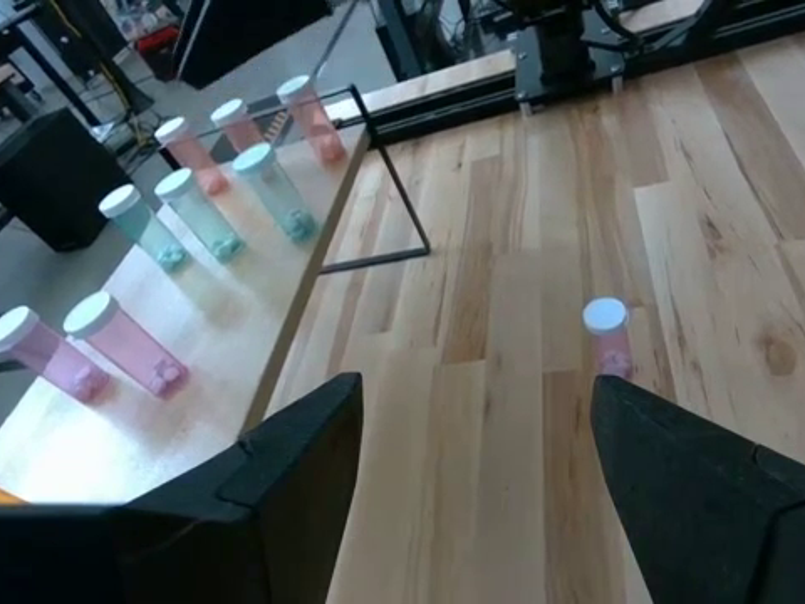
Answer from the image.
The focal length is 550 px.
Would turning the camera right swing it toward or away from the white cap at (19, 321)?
away from
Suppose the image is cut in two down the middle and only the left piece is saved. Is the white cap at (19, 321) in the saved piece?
yes
